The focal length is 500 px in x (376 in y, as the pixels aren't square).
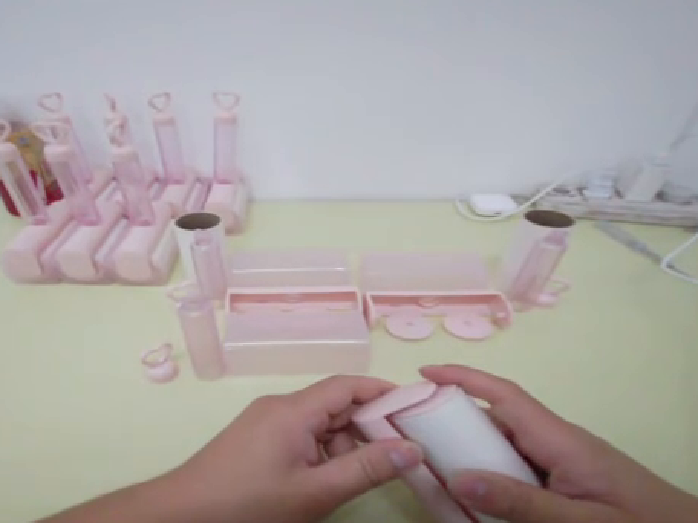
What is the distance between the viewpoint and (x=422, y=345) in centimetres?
42.2

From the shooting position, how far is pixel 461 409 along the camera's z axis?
25.4cm

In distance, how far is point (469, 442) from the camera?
252 mm

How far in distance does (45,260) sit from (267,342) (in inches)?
10.04

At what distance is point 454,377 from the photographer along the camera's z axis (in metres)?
0.26

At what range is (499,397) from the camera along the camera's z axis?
25.4 cm

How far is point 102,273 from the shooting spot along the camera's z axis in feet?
1.52

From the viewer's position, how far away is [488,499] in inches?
8.96

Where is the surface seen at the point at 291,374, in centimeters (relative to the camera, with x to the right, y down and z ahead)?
(-4.5, 11.7, 38.4)

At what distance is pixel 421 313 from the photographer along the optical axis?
45.1 cm

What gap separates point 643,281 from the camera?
538 millimetres

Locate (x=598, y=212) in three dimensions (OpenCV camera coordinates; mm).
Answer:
(288, -76, 642)

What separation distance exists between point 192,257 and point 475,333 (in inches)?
9.93

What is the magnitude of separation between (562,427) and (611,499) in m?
0.04

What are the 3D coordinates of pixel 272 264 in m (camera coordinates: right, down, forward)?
(-0.074, 0.004, 0.469)
